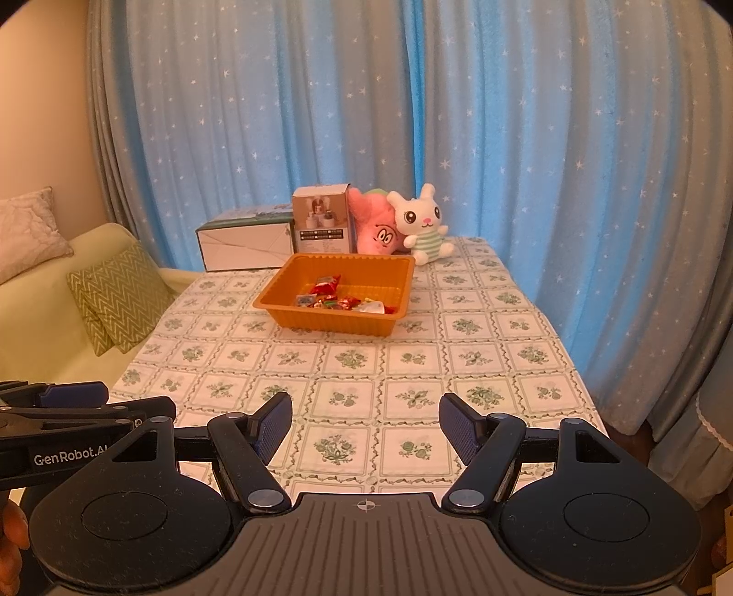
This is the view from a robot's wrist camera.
Query: Please determine how far apart the surface at (235, 164) and the surface at (358, 172) are.
Result: Measured point to point, the surface at (235, 164) and the surface at (358, 172) are 47.1 centimetres apart.
Query: Please determine how far apart the surface at (582, 243) and the surface at (303, 369) are.
Result: Measured point to point, the surface at (582, 243) and the surface at (303, 369) are 87.4 centimetres apart.
Query: Please determine how far apart the surface at (618, 371) and the surface at (337, 427) are.
Result: Measured point to point, the surface at (618, 371) and the surface at (337, 427) are 123.8 centimetres apart.
Query: Tell me: the surface at (215, 68) or the surface at (618, 371), which is nearer the camera?
Result: Measured from the camera, the closer of the surface at (215, 68) and the surface at (618, 371) is the surface at (215, 68).
